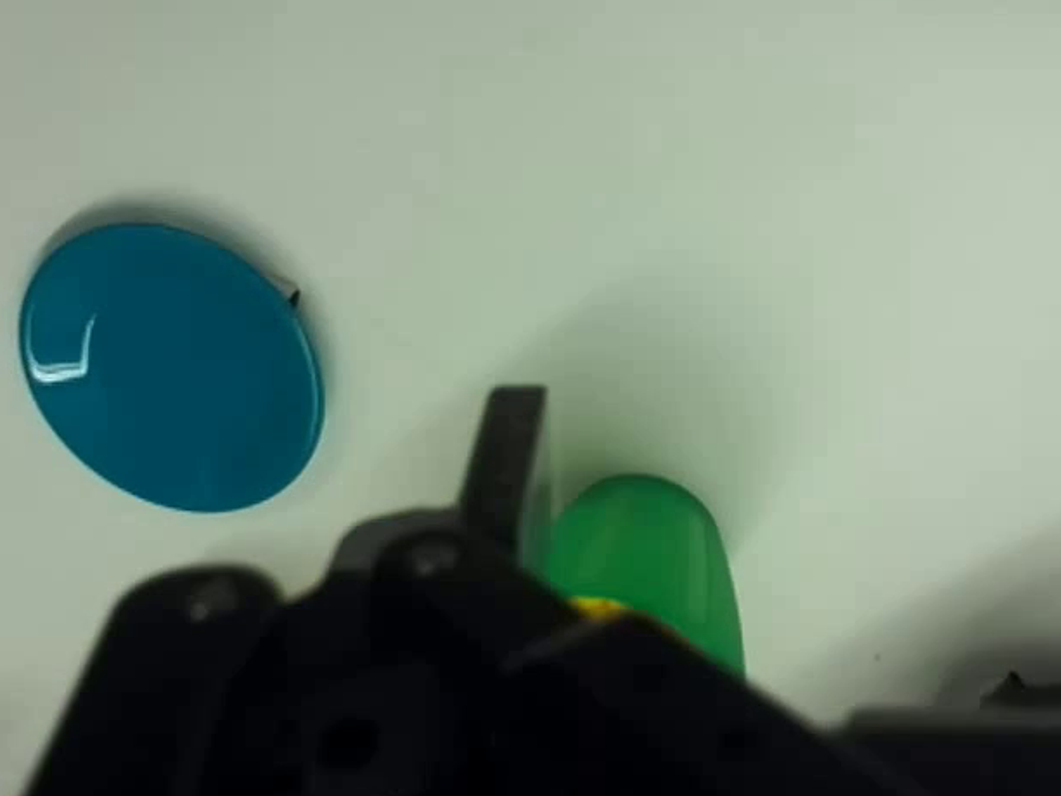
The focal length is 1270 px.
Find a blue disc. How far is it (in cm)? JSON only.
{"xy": [168, 360], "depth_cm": 38.5}
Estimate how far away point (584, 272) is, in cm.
36.0
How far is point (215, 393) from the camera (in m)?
0.387
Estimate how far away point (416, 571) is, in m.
0.112
